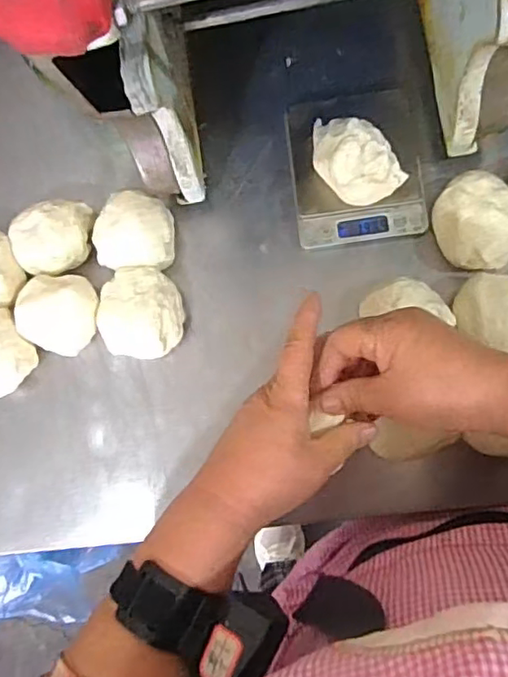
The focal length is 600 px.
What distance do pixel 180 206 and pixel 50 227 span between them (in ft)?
0.359

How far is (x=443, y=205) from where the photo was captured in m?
0.471

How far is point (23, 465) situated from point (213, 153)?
32.0 centimetres

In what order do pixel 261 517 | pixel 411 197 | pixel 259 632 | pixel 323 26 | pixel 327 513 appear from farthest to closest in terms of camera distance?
pixel 327 513 > pixel 323 26 > pixel 411 197 > pixel 261 517 > pixel 259 632

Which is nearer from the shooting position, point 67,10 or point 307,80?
point 67,10

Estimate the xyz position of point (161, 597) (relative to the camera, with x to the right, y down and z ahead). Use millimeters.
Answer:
(-51, 145, 331)

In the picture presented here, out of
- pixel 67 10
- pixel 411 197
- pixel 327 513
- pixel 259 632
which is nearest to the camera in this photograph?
pixel 67 10

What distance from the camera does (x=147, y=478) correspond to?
49.4 cm

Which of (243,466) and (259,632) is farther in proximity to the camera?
(243,466)

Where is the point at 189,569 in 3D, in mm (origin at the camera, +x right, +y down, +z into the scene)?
(-36, 131, 336)

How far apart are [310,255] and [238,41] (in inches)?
8.09

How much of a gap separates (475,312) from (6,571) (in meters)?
0.819

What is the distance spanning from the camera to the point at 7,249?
0.515 meters

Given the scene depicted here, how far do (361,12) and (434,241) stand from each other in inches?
8.75

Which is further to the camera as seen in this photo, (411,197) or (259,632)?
(411,197)

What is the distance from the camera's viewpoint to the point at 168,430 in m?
0.497

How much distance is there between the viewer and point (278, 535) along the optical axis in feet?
3.977

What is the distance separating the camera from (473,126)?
44.2 cm

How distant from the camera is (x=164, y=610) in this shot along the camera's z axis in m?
0.330

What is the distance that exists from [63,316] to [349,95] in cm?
30.3

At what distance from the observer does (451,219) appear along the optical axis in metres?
0.466

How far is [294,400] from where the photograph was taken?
0.362 m

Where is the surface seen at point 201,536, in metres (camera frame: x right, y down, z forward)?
(-0.030, 0.114, 0.343)
